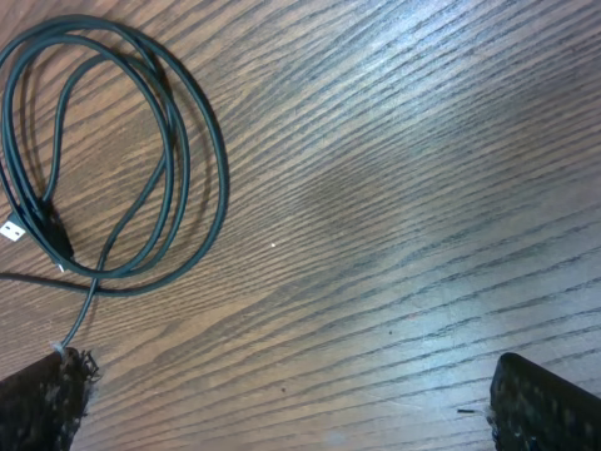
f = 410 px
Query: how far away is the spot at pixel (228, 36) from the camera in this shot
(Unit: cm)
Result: Approximately 17.5 centimetres.
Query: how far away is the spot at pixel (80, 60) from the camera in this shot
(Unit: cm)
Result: Approximately 20.5 centimetres.
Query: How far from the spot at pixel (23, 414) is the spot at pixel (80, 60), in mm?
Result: Approximately 192 millimetres.
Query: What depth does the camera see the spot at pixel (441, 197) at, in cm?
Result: Approximately 16.7 centimetres.
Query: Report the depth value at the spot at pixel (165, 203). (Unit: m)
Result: Approximately 0.208 metres.
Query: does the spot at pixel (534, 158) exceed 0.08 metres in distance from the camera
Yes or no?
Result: Yes.
